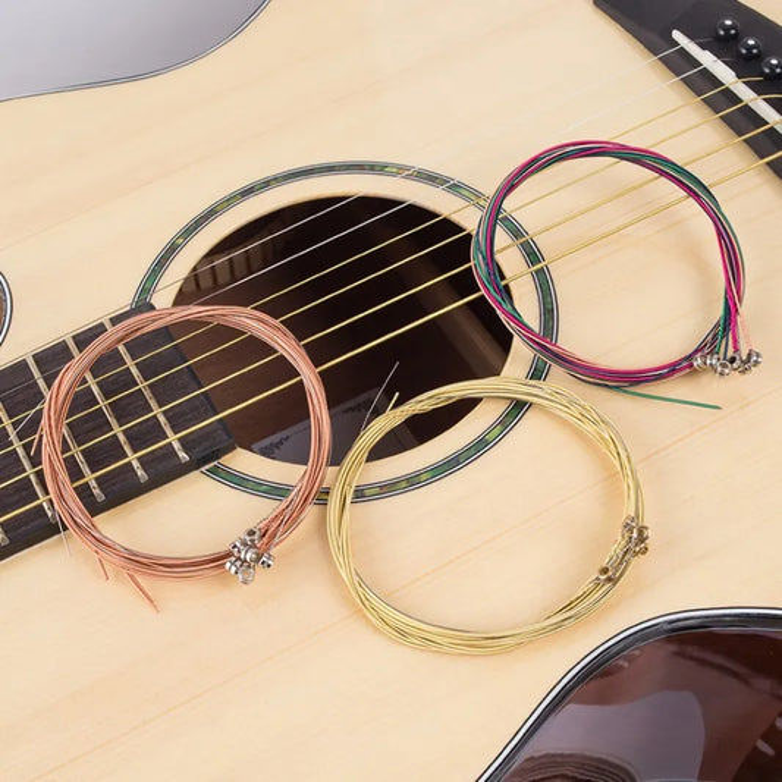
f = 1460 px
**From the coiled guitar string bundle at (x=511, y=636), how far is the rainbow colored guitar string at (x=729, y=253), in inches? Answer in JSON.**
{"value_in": 5.5}

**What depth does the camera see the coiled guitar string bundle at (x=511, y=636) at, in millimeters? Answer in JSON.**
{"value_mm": 400}

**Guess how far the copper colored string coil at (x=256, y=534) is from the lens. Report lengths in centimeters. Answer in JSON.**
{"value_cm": 40.8}

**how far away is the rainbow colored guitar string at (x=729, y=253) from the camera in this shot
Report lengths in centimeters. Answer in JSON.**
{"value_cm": 45.0}

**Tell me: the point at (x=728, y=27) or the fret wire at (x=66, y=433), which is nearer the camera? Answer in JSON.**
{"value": "fret wire at (x=66, y=433)"}

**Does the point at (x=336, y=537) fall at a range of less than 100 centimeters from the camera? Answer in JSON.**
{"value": true}

